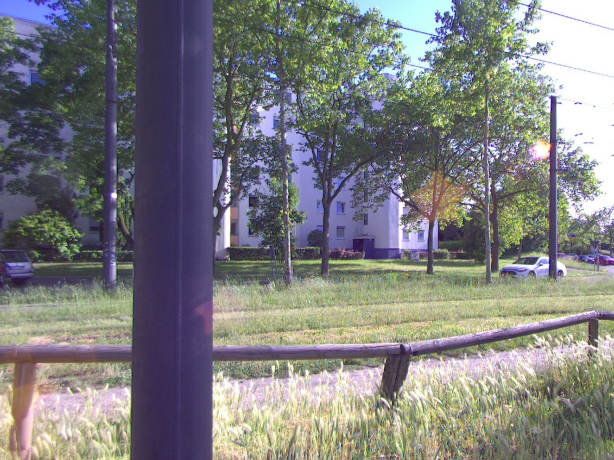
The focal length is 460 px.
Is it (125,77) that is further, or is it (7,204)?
(7,204)

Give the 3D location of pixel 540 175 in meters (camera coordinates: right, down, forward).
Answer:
(14.93, -3.39, 27.91)

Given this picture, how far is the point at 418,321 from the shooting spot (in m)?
8.27

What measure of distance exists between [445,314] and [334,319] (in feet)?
8.17

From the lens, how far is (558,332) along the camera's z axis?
7.11 metres

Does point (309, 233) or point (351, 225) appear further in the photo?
point (351, 225)

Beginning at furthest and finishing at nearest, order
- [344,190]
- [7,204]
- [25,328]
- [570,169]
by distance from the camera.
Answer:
[344,190] > [7,204] > [570,169] > [25,328]

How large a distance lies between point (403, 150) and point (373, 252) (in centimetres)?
2439

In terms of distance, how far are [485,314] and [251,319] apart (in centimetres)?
477

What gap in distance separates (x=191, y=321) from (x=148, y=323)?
2.20 ft

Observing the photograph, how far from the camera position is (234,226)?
156ft

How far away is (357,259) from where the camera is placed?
130 ft

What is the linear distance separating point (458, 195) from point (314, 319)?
108 ft

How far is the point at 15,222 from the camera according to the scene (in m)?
34.9

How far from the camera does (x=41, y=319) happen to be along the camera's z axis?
8.92 meters

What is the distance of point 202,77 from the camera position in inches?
80.8

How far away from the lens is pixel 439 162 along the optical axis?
3365 cm

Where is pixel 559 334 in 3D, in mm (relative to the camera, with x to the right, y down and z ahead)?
(4114, 1636, 7019)

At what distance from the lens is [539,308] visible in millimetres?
10147

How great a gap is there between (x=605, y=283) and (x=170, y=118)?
755 inches

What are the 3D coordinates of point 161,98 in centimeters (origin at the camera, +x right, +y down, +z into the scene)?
(-57, -50, 189)

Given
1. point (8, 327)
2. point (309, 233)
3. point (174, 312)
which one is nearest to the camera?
point (8, 327)
